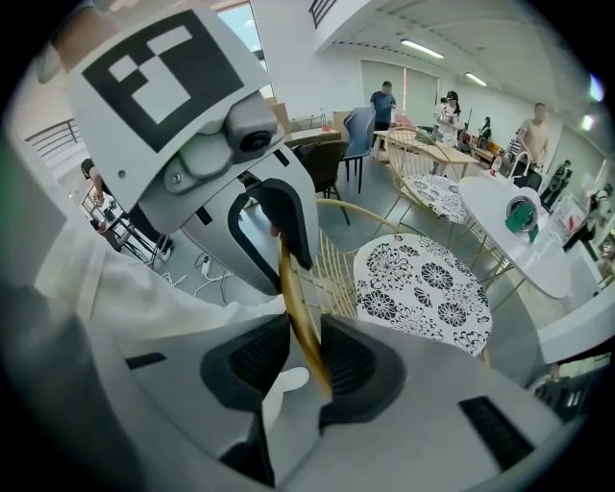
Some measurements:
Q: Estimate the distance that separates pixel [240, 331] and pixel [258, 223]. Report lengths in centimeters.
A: About 147.9 centimeters.
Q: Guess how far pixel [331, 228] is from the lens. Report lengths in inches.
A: About 47.6 inches.
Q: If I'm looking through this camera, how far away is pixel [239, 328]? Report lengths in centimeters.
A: About 5.8 centimeters.
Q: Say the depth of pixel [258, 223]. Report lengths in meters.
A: About 1.433 meters.
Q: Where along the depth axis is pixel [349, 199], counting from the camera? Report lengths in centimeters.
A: About 144.9 centimeters.
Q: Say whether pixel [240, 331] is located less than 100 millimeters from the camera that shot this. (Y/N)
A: Y.
